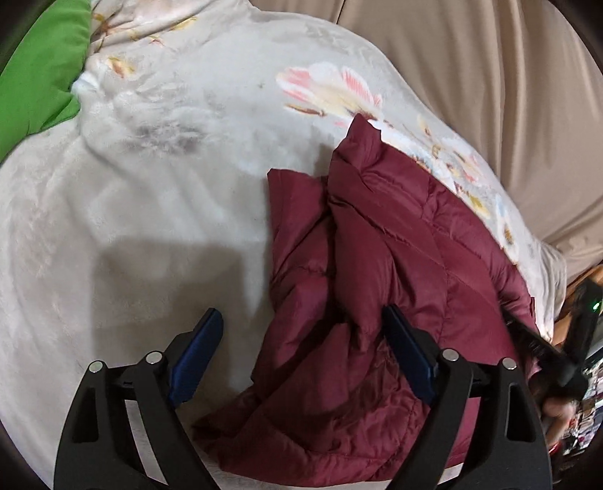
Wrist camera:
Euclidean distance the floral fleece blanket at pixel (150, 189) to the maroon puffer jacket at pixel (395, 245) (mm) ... 147
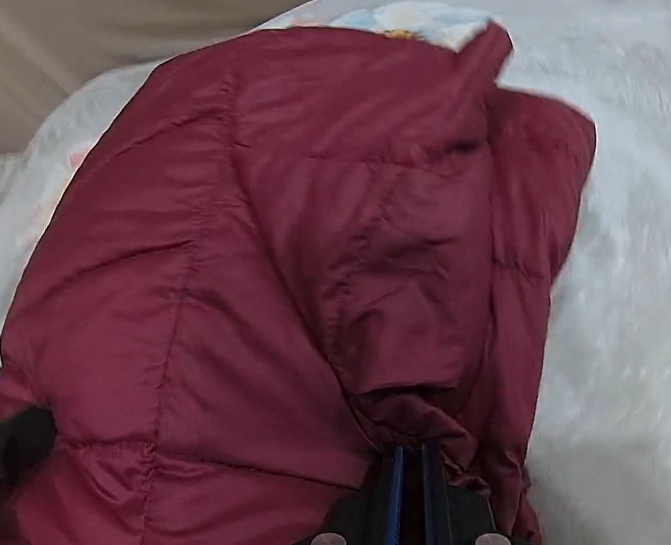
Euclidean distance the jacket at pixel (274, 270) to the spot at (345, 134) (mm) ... 51
